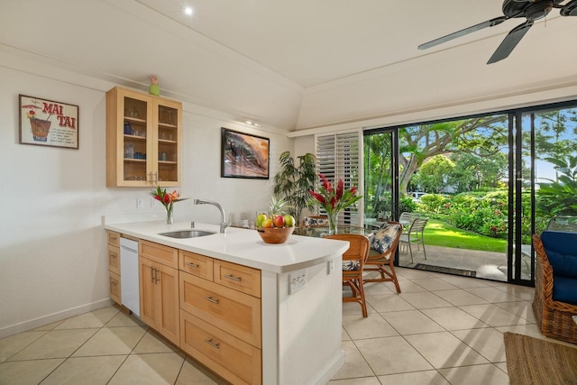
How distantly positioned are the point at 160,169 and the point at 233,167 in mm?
1275

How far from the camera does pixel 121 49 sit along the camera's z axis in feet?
8.95

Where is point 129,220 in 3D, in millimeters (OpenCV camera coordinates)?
(-1813, 318, 3119)

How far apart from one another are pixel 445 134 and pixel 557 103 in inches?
58.3

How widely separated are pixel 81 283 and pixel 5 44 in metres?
2.27

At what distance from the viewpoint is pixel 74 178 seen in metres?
2.76

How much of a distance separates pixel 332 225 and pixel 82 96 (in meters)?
2.93

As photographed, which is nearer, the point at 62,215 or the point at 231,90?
the point at 62,215

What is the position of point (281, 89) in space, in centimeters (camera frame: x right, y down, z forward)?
(-11, -162, 430)

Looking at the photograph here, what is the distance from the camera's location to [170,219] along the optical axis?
3.03m

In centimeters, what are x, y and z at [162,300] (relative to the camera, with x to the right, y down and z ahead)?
(-101, 87, 220)

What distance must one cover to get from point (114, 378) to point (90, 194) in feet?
5.98

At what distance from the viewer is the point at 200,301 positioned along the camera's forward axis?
72.8 inches

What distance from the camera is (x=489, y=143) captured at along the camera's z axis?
13.9ft

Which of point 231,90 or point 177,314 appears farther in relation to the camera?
point 231,90

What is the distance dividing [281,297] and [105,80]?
3.02m

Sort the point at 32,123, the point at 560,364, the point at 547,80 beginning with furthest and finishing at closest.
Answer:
the point at 547,80 > the point at 32,123 > the point at 560,364

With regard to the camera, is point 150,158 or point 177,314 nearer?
point 177,314

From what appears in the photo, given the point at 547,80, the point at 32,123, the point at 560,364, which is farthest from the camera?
the point at 547,80

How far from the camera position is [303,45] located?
318cm

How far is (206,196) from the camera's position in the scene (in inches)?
155

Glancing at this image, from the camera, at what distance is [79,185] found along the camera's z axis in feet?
9.19

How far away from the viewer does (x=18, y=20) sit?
2213mm
